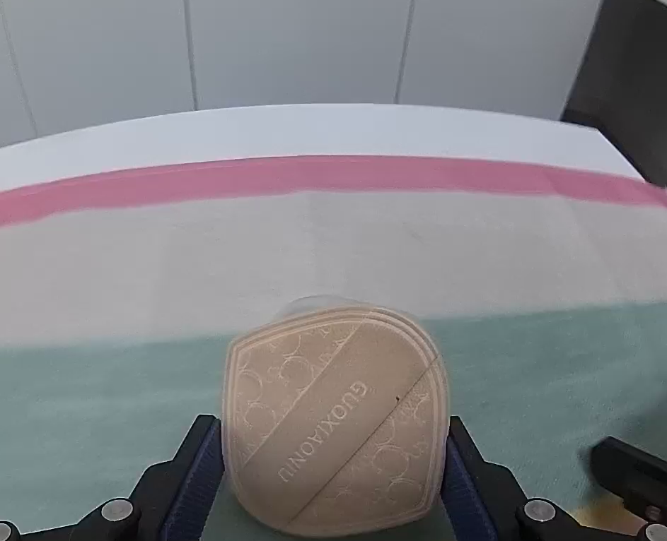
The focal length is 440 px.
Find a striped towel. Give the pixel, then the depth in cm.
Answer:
[46,291], 15.9 cm

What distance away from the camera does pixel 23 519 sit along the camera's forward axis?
0.096 meters

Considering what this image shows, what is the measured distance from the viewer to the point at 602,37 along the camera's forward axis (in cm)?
126.9

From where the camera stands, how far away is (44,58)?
783 mm

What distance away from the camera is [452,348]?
6.20 inches

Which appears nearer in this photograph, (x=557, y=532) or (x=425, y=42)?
(x=557, y=532)

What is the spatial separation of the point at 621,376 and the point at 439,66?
0.914 metres

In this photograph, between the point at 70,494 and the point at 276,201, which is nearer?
the point at 70,494

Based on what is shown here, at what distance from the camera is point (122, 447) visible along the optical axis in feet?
0.393

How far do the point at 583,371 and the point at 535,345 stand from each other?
2.5cm

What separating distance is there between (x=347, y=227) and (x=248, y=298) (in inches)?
2.33

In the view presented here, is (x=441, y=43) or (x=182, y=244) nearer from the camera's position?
(x=182, y=244)

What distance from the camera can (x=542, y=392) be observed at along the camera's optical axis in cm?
14.7

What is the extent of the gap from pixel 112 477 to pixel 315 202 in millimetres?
148

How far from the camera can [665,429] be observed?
13.7 centimetres

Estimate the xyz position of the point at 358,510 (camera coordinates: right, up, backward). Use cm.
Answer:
(0.7, -6.2, -10.0)

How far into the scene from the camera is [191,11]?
2.533 ft

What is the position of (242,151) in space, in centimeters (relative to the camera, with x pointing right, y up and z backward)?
(-5.1, 6.8, -23.4)
